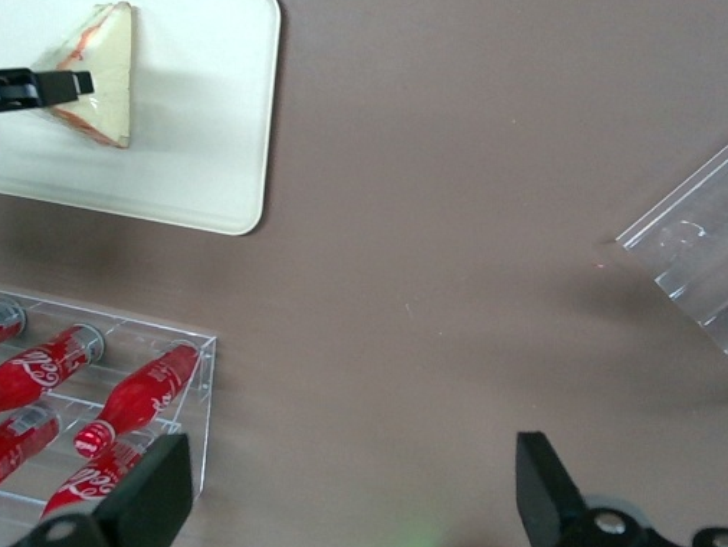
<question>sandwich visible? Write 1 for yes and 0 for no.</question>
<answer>1</answer>
